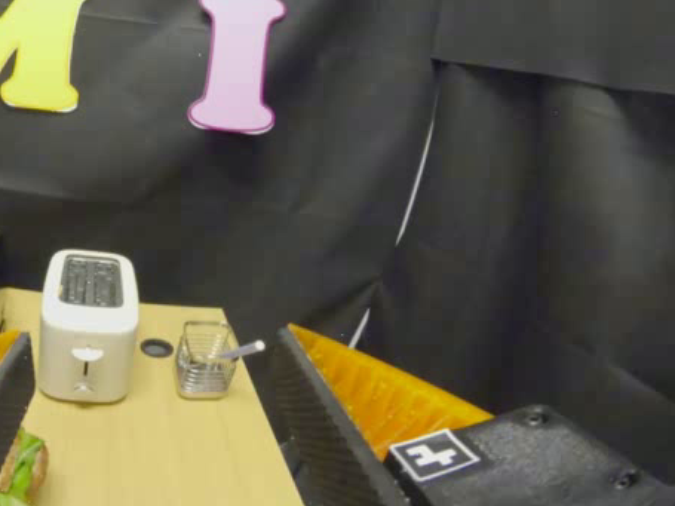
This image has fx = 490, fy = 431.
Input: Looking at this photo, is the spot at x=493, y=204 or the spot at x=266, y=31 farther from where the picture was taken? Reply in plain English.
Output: The spot at x=493, y=204.
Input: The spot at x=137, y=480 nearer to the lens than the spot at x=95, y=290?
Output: yes
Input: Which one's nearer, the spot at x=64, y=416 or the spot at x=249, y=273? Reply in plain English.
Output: That's the spot at x=64, y=416.
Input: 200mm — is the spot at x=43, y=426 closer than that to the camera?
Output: no
